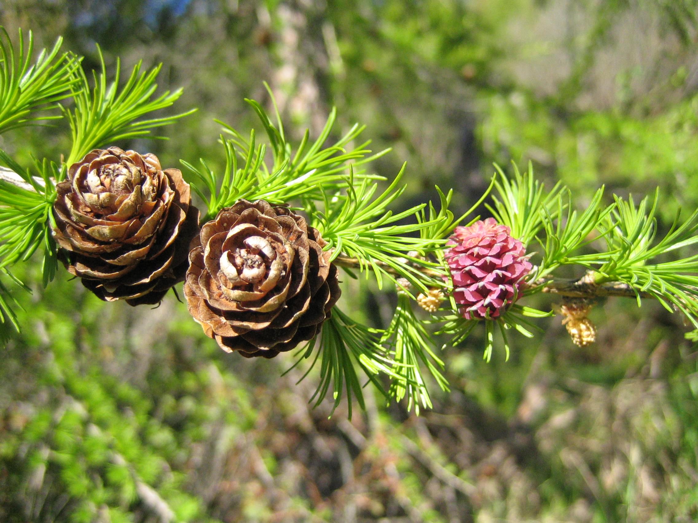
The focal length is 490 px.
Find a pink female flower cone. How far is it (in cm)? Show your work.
Location: (486, 268)
Edge pixels: (485, 317), (487, 218)
Apparent size = sqrt((487 - 485)^2 + (317 - 218)^2) = 99 px
Actual size: about 1.6 cm
Depth = focal length * actual size / apparent size = 490 * 1.6 / 99 = 7.9 cm
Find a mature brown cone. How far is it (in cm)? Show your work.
Location: (260, 279)
Edge pixels: (227, 208), (290, 349)
Apparent size = sqrt((290 - 227)^2 + (349 - 208)^2) = 154 px
Actual size: about 2.4 cm
Depth = focal length * actual size / apparent size = 490 * 2.4 / 154 = 7.6 cm
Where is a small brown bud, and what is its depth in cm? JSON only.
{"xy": [578, 321], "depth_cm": 8.8}
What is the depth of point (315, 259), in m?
0.08
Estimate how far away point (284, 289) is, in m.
0.07
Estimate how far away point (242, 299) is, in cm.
7.4
